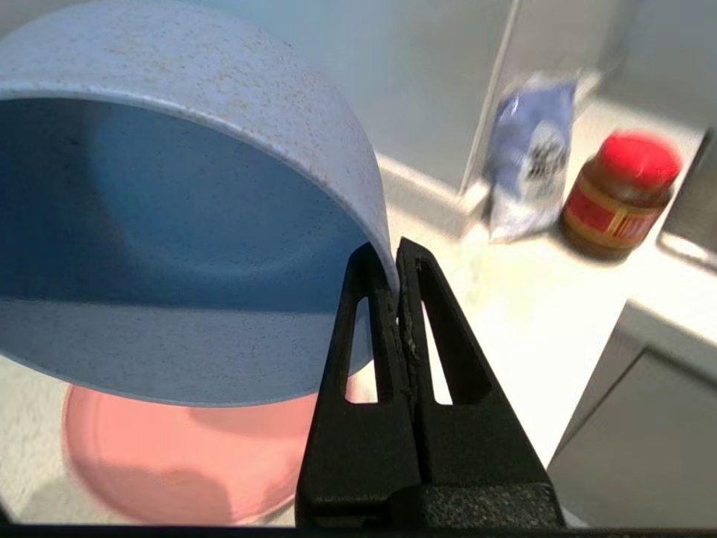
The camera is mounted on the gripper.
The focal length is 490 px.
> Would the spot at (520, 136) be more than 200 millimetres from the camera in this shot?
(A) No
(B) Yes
B
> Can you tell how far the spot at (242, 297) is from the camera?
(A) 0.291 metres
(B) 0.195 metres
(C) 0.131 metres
B
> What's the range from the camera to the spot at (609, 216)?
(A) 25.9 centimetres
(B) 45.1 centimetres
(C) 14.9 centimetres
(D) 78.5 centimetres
B
